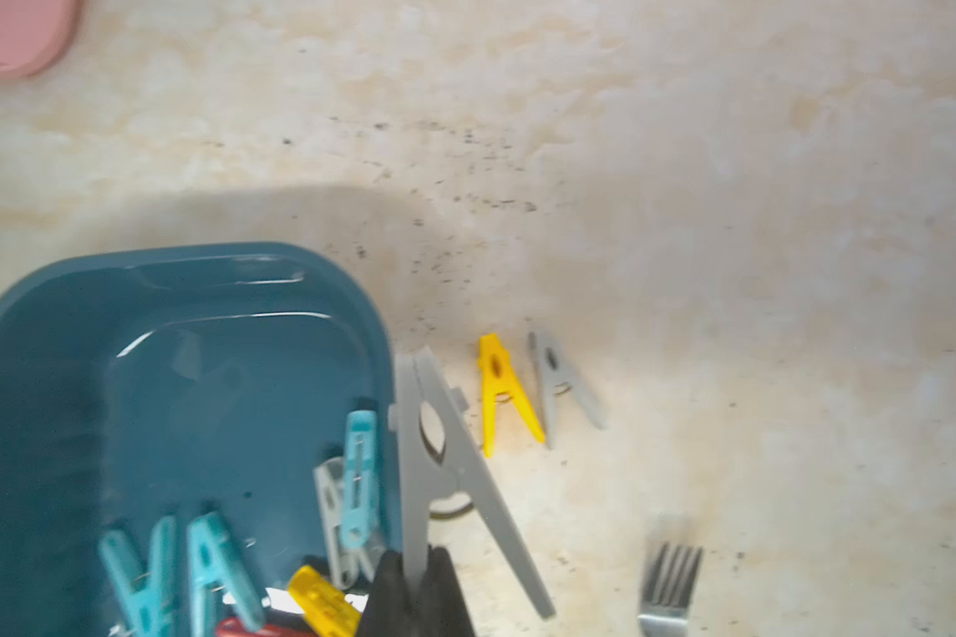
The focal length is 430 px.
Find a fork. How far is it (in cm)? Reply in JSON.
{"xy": [667, 591], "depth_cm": 20.6}
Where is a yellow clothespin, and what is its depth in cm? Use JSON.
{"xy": [502, 382], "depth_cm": 20.6}
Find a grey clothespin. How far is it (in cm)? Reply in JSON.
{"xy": [561, 379], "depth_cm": 21.5}
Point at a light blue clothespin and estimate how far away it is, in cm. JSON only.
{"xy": [218, 570], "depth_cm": 19.8}
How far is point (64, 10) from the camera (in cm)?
23.1
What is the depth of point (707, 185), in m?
0.223
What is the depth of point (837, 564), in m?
0.206
